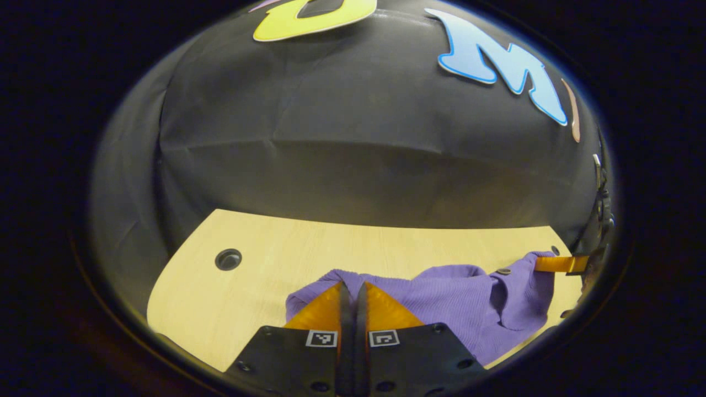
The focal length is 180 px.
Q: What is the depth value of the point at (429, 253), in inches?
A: 12.0 in
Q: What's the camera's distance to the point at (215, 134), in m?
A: 0.309 m
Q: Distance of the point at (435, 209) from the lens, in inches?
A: 13.8 in
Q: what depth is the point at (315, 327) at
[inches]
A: 2.8 in
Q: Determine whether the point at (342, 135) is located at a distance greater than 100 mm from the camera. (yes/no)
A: Yes
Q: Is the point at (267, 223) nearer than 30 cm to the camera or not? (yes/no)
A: No
